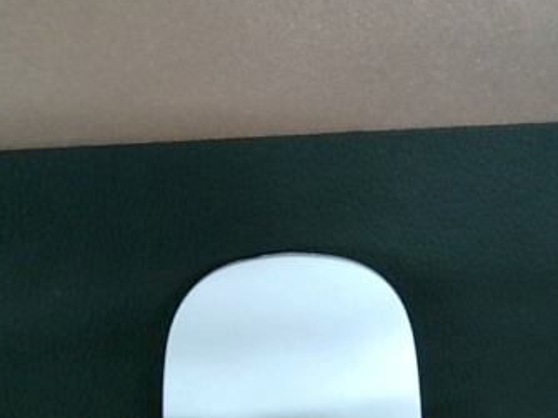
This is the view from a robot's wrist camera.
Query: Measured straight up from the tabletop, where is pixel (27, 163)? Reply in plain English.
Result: Its height is 0.0 centimeters.
